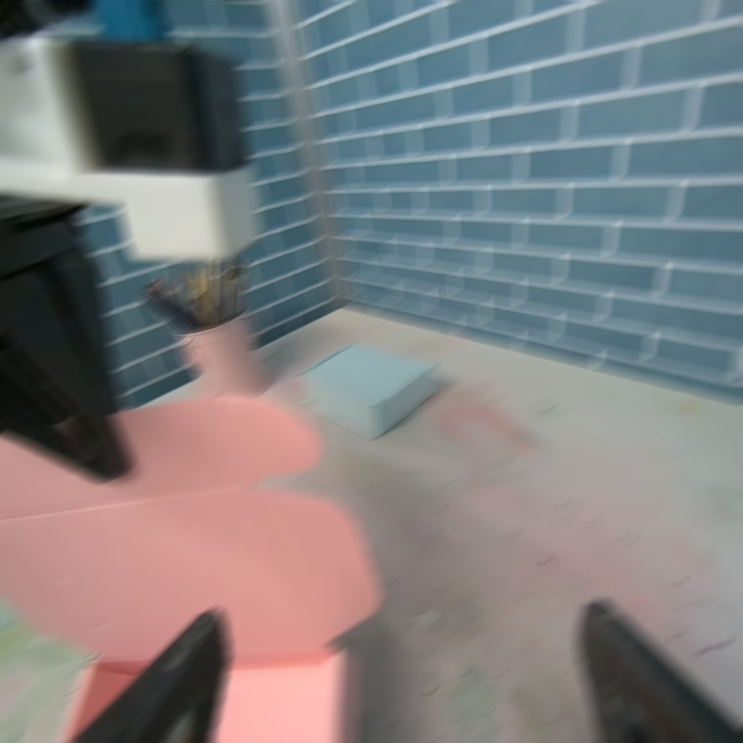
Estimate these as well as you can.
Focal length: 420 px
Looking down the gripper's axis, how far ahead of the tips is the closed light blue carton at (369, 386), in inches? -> approx. 16.1 inches
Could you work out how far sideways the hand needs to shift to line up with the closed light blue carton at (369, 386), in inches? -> 1.2 inches to the left
